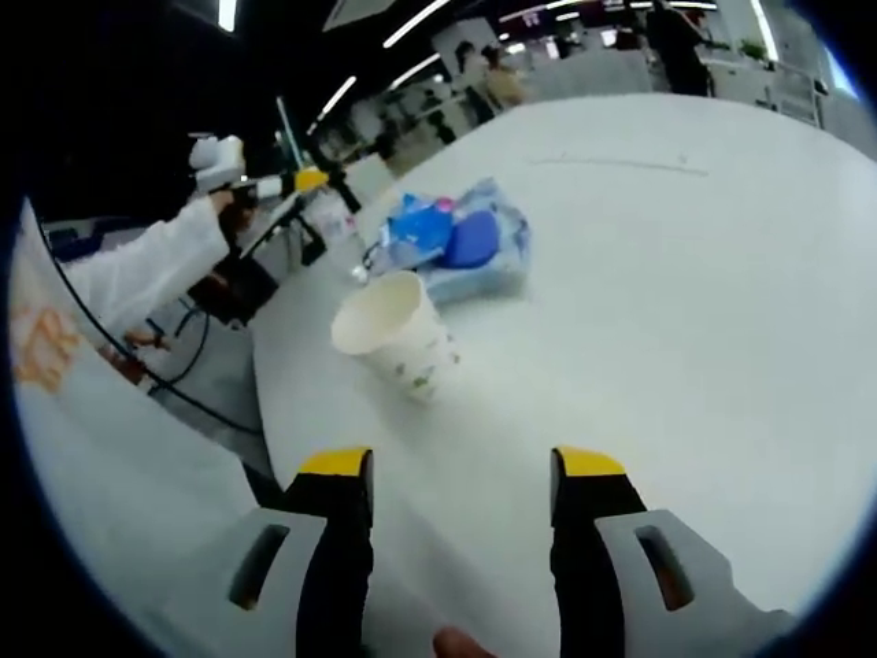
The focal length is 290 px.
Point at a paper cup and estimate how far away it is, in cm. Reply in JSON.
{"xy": [378, 309], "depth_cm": 20.3}
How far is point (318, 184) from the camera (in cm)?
31.3
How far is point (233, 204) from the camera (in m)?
0.266
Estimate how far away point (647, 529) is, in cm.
4.6
